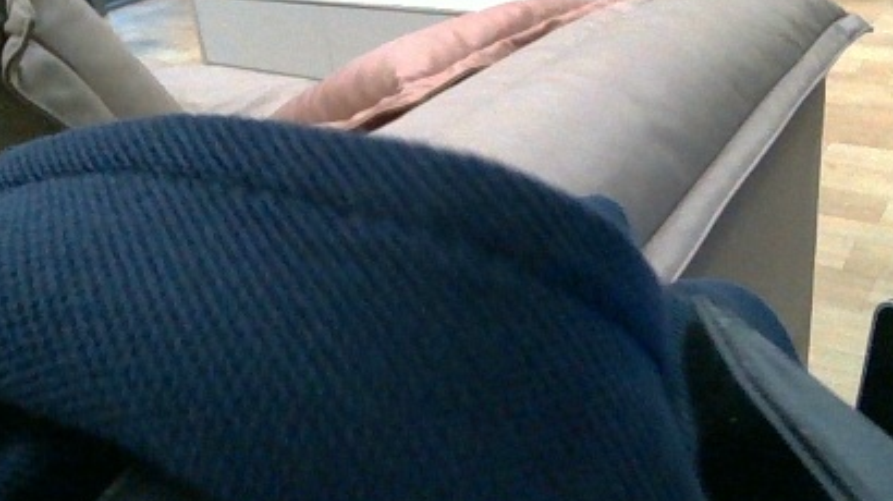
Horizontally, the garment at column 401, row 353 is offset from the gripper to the left.
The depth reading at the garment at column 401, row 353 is 2.5 inches.
